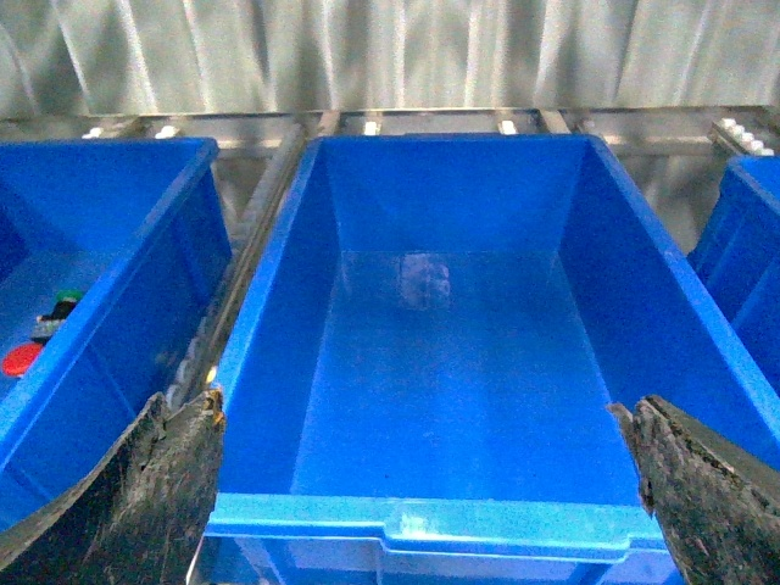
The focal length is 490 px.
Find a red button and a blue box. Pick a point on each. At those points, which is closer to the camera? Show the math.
Red button: pixel (20, 358), depth ≈ 54.0 cm
Blue box: pixel (458, 295), depth ≈ 65.8 cm
Compare the depths: 54.0 < 65.8
Closer to the camera: red button
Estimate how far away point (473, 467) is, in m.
0.46
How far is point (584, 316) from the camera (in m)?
0.60
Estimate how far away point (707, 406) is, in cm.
33.3
